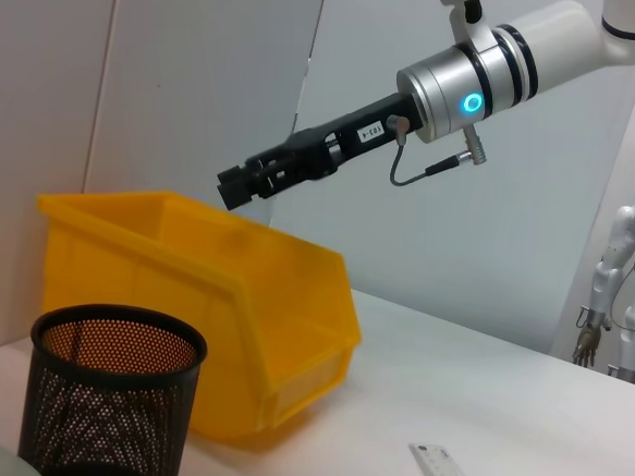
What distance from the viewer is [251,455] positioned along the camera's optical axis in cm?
44.3

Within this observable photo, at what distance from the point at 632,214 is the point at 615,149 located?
4.955 ft

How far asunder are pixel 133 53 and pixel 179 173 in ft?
0.485

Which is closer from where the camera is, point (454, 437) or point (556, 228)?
point (454, 437)

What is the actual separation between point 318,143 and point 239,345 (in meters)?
0.144

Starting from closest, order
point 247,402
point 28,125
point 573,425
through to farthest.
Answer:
point 247,402
point 28,125
point 573,425

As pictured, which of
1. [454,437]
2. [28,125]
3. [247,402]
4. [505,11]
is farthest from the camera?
[505,11]

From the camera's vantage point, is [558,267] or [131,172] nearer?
[131,172]

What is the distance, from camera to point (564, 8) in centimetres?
44.8

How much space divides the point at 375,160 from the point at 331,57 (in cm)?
14.8

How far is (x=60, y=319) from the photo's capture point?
0.342 metres

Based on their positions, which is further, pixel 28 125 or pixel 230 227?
pixel 230 227

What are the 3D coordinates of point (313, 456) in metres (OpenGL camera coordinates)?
(-0.003, -0.151, -0.459)

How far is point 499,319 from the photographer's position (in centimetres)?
84.7

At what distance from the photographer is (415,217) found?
0.864 meters

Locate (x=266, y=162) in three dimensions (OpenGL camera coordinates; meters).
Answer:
(-0.035, 0.052, -0.458)

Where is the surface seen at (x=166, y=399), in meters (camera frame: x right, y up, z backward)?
(-0.070, -0.074, -0.307)

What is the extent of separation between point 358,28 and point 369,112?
1.483 ft

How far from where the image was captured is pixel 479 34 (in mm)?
442

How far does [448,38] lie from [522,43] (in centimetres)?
40.5

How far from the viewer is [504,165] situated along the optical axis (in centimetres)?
82.0

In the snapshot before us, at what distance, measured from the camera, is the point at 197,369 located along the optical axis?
1.060ft

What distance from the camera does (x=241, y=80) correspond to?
73.1cm
